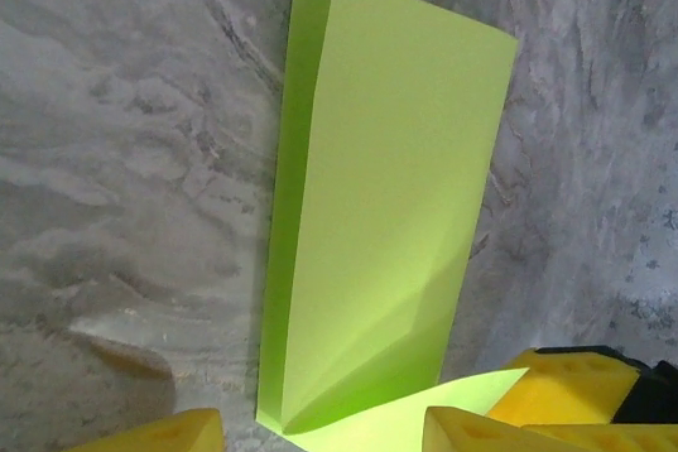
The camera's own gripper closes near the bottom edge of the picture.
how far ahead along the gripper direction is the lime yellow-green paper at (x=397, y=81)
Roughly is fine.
5 centimetres.
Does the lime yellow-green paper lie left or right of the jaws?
Right.
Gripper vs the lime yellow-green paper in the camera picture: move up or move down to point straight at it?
Up.
